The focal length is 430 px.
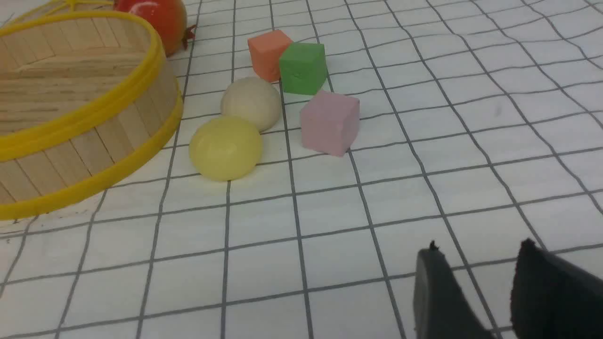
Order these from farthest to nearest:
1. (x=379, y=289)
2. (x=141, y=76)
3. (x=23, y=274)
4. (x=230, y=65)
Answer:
(x=230, y=65) → (x=141, y=76) → (x=23, y=274) → (x=379, y=289)

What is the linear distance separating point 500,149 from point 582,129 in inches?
2.46

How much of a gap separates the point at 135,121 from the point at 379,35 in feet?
0.887

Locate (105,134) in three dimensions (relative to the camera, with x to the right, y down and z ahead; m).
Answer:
(-0.152, -0.031, 0.317)

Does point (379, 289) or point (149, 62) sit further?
point (149, 62)

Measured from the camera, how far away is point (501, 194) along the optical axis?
0.926 ft

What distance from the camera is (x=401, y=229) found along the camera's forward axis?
0.896ft

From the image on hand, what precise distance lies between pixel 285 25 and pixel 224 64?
3.98 inches

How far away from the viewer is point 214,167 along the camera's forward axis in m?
0.314

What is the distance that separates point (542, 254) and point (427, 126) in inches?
9.88

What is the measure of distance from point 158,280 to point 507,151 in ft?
0.837

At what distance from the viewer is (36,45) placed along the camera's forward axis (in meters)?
0.429

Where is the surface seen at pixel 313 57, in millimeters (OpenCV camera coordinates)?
(2, -107, 382)

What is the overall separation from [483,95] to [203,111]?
0.249 m

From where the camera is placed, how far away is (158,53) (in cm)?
35.8

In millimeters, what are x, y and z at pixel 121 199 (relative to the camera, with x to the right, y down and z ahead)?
(-143, 17, 325)

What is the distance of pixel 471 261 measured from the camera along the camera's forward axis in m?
0.250

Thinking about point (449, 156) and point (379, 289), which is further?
point (449, 156)

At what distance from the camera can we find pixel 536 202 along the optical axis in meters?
0.274

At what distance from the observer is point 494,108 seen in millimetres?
347

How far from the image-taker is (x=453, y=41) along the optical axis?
0.431 metres

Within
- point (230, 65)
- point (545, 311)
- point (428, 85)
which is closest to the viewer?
point (545, 311)

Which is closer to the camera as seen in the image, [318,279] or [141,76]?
[318,279]
